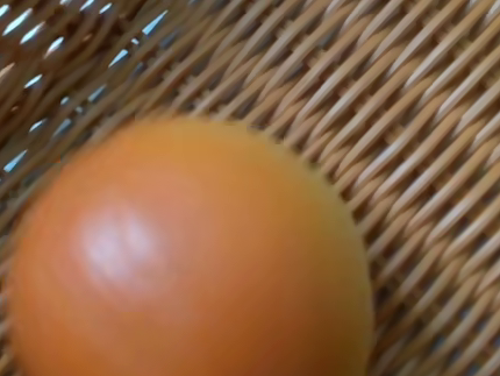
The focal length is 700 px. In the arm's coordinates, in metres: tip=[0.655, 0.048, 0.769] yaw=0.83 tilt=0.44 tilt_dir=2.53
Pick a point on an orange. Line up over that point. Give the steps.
Orange: pixel (185, 272)
Spot straight below the gripper: (234, 329)
Gap right in the image ≈ -0.008 m
Gap up in the image ≈ 0.010 m
Image right, in the arm's axes = (cos(yaw), sin(yaw)) = (cos(0.83), sin(0.83)) = (0.675, 0.738)
Image up, in the arm's axes = (-sin(yaw), cos(yaw)) = (-0.738, 0.675)
Move = gap right · image right + gap up · image up = -0.008 · (0.675, 0.738) + 0.010 · (-0.738, 0.675) = (-0.013, 0.001) m
Target = tip + move = (0.655, 0.048) + (-0.013, 0.001) = (0.642, 0.049) m
Length of the move = √((-0.013)² + 0.001²) = 0.013 m
Lined up to begin with (within 0.02 m)? 0.013 < 0.02, so yes
